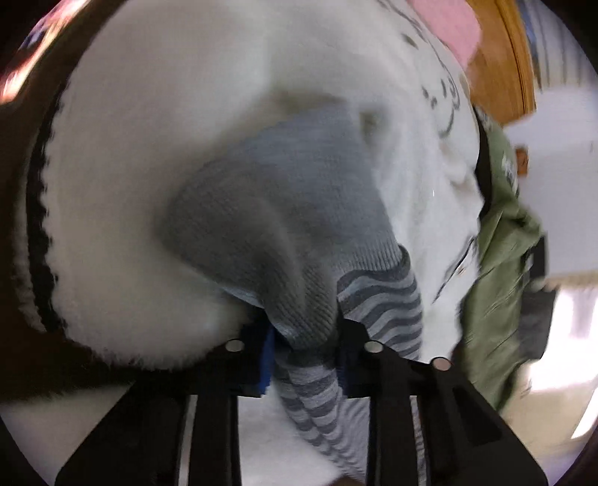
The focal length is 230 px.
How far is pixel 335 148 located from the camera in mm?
96

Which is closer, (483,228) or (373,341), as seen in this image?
(373,341)

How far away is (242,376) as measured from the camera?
0.214 feet

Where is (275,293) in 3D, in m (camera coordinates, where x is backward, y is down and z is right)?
(-0.080, 0.016, -0.009)

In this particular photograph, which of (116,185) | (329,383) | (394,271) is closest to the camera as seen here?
(116,185)

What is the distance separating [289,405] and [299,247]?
8.5 cm

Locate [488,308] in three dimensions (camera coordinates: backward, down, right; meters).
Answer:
(-0.419, 0.153, 0.475)

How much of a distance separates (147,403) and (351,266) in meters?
0.103

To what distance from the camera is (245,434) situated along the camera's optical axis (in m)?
0.087

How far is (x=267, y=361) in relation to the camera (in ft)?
0.255

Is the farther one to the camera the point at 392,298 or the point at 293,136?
the point at 392,298

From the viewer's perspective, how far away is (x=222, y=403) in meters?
0.053

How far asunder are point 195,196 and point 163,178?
0.015 meters

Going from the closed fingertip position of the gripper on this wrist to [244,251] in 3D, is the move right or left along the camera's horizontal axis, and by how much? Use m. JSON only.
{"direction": "left", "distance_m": 0.020}

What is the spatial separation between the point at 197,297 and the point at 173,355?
28 millimetres

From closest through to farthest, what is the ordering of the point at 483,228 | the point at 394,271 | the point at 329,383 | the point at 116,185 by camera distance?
the point at 116,185 < the point at 329,383 < the point at 394,271 < the point at 483,228

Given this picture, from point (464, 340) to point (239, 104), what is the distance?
54.0 centimetres

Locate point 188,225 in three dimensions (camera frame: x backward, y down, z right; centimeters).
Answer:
(-7.9, -0.8, -4.2)

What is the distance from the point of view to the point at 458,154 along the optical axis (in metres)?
0.271

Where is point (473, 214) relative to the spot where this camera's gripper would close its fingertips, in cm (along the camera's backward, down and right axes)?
(-10.9, -7.9, 23.1)

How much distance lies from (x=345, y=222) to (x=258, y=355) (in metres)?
0.066

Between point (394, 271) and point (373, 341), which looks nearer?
point (373, 341)

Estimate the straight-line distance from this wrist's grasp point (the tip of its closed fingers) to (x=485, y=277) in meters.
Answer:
0.515

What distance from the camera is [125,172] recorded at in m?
0.064

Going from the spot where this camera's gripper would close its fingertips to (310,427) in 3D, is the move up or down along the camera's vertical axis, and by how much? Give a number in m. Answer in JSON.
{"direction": "down", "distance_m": 0.074}

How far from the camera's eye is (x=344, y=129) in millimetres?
96

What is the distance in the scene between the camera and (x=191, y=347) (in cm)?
8.2
